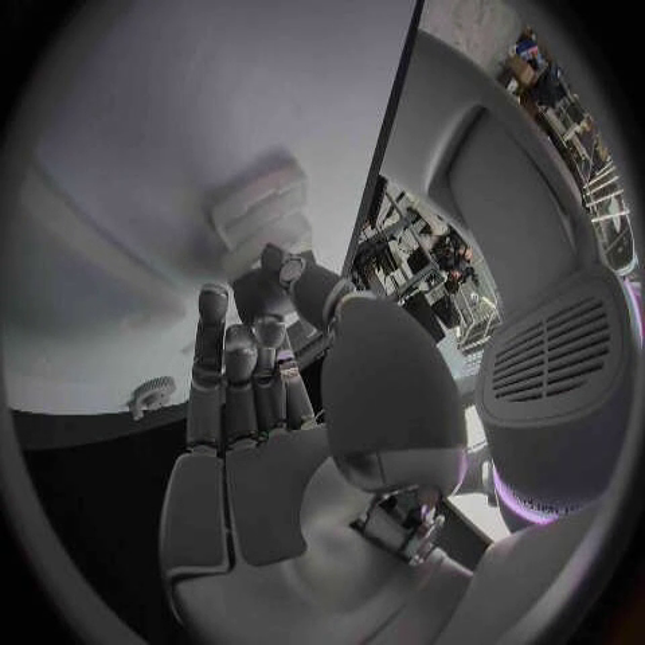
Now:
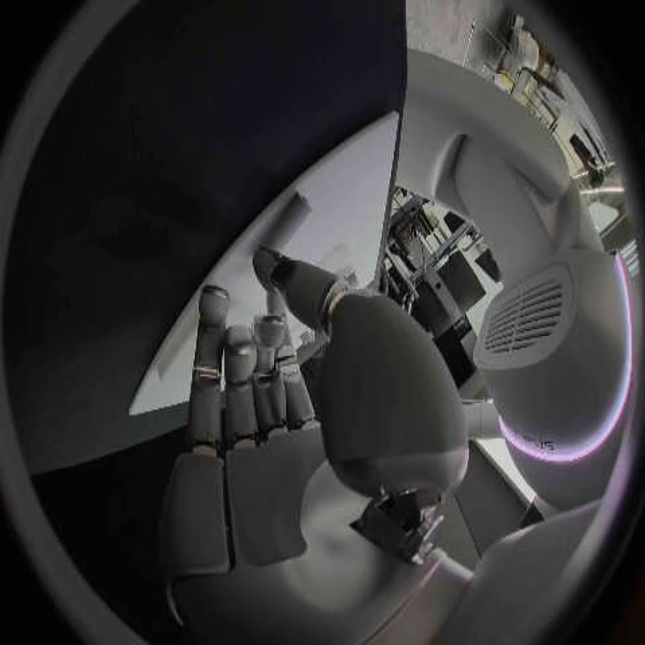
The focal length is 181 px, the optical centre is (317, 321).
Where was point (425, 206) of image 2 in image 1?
[391, 243]
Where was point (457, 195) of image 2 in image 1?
[453, 199]
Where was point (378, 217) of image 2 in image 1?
[363, 156]
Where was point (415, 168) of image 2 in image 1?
[410, 149]
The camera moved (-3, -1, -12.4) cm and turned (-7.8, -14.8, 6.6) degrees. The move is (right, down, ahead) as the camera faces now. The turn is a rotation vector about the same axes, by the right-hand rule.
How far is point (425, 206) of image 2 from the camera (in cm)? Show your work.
Match in image 1: (391, 243)
Lens distortion: too large to triangulate
Depth by eye ≈ 112.1 cm
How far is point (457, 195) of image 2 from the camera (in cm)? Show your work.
Match in image 1: (453, 199)
Lens distortion: too large to triangulate
Depth by eye ≈ 26.2 cm
